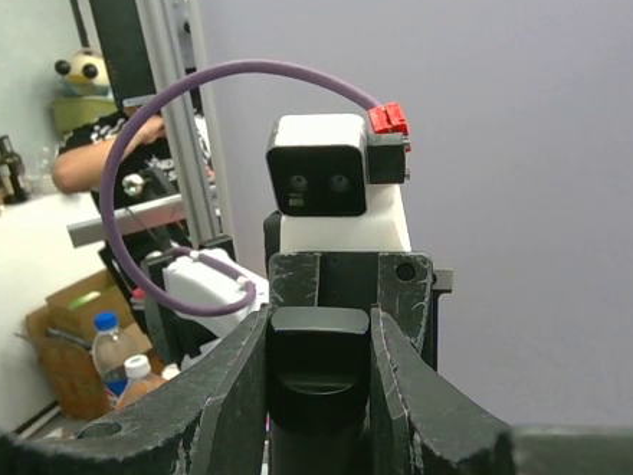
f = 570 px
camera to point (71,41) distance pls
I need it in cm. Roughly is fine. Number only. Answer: 314
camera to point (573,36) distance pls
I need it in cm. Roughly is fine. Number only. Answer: 58
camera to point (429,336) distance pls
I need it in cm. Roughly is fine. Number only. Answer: 25
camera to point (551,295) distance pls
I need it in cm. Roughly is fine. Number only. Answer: 66
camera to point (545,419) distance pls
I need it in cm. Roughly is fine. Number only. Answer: 71
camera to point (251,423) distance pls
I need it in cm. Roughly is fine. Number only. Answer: 10
